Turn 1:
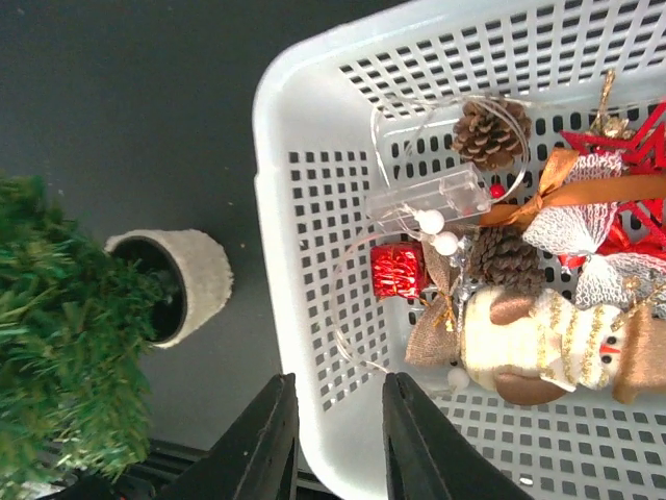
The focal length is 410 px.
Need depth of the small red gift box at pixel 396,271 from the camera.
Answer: 27.0cm
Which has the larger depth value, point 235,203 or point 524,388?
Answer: point 235,203
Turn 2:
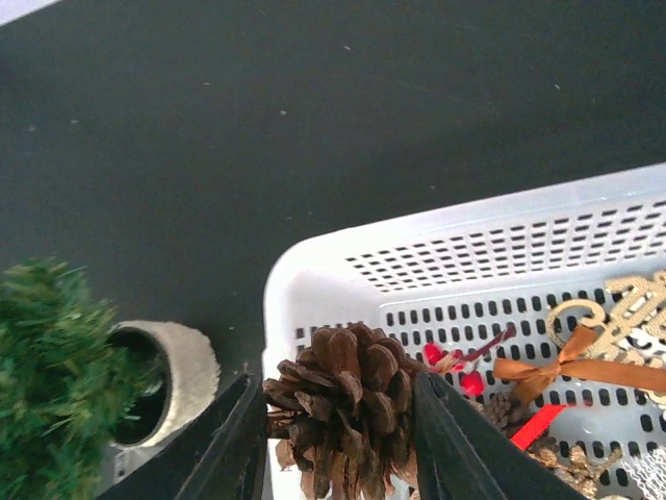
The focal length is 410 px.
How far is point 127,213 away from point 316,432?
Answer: 43.1cm
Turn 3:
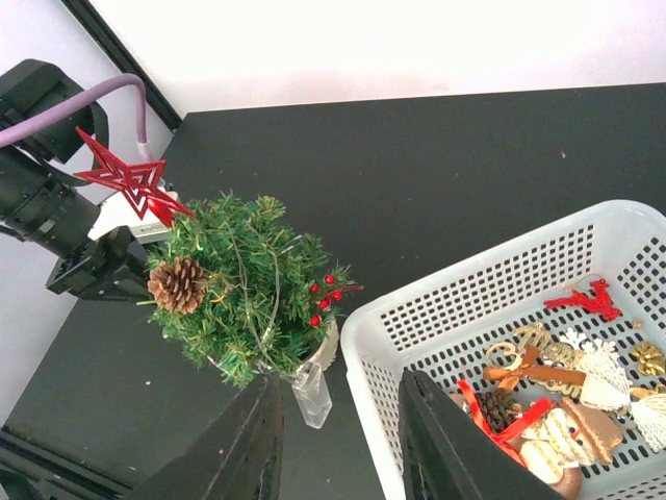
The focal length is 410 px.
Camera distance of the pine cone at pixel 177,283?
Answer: 30.5cm
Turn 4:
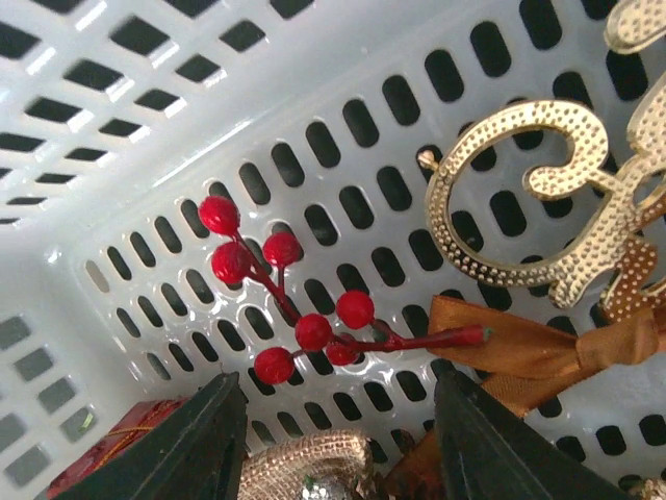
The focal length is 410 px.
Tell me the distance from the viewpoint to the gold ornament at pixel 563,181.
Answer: 8.0cm
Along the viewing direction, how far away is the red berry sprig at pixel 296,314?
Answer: 10.8cm
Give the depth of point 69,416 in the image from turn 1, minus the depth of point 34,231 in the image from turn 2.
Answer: -29.4cm
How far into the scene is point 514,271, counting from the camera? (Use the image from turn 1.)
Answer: 24.9cm
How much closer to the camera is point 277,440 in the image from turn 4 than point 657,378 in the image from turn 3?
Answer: 28.9cm
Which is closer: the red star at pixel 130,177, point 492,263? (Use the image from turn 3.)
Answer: the red star at pixel 130,177
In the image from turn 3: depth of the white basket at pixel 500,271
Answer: 44.2cm
